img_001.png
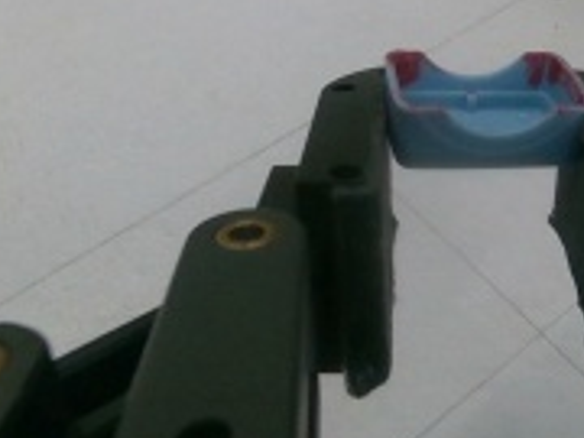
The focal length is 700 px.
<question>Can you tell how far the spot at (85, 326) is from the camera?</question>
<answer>18 centimetres</answer>
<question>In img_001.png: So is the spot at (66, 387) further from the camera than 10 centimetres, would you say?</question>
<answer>no</answer>
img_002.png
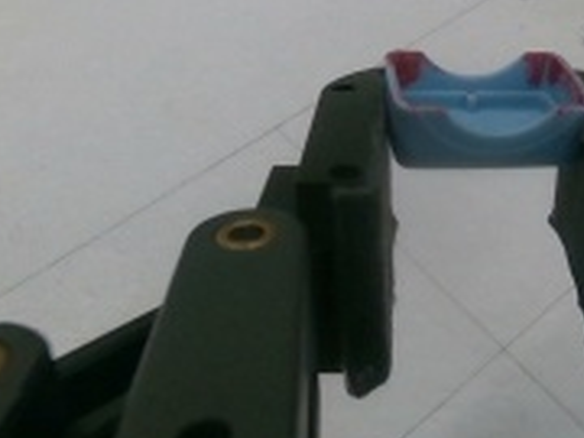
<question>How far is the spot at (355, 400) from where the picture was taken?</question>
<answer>15 centimetres</answer>
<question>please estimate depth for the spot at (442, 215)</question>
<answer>18 centimetres</answer>
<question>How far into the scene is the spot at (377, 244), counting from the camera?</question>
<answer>8 centimetres</answer>
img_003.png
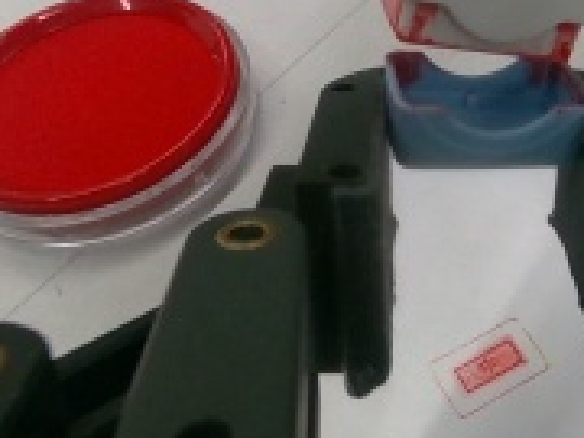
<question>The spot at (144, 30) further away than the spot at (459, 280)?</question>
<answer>yes</answer>
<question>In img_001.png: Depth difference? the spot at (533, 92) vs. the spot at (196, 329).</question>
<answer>4 centimetres</answer>
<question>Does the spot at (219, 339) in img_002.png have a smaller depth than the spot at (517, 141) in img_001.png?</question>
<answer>yes</answer>
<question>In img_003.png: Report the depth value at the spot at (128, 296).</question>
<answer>17 centimetres</answer>
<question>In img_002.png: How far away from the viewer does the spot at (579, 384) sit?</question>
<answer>15 centimetres</answer>
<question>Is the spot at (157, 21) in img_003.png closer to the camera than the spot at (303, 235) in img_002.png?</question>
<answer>no</answer>
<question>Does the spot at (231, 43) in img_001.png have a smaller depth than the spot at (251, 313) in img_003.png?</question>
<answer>no</answer>
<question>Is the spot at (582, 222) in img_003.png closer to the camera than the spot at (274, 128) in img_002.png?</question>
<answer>yes</answer>
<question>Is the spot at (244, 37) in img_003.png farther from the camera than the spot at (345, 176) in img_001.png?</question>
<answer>yes</answer>
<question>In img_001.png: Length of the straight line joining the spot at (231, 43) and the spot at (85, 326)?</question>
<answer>10 centimetres</answer>
